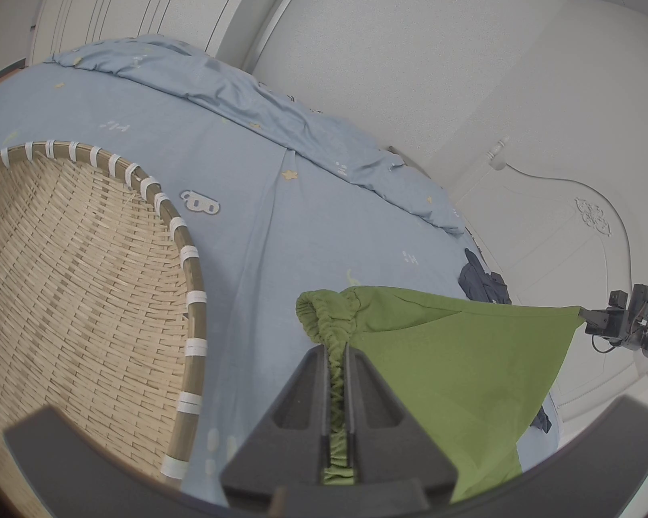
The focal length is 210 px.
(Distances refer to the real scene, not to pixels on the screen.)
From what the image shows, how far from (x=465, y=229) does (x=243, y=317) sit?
1.19 m

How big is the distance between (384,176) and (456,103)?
1384mm

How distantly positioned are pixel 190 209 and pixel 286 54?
55.23 inches

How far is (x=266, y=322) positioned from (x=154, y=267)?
10.8cm

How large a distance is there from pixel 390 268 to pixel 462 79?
1719 mm

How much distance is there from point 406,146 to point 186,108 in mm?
1578

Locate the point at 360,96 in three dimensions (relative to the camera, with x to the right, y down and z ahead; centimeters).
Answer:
(24.1, -110.3, 115.3)

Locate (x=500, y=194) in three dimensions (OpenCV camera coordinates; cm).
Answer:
(96.8, -33.6, 87.4)

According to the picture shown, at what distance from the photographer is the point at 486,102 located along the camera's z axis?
41.19 inches

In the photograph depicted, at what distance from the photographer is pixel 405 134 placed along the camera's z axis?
1368 millimetres

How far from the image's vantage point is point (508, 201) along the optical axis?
2.715ft

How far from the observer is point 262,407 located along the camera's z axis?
144 mm

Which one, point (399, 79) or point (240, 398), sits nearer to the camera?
point (240, 398)

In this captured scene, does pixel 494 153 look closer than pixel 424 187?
No

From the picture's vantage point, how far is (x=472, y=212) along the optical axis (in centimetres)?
103.2

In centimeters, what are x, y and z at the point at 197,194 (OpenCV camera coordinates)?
(-16.1, -7.9, 23.2)

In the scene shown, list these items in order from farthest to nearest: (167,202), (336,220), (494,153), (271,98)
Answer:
(494,153), (271,98), (336,220), (167,202)

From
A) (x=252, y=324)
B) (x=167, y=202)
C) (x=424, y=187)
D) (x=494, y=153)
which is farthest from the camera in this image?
(x=494, y=153)

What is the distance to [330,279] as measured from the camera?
27.2 cm

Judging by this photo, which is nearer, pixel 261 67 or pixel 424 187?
pixel 424 187

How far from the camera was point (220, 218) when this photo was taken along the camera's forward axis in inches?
9.14

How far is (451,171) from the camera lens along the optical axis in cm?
131.0

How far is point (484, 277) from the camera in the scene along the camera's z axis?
25.04 inches
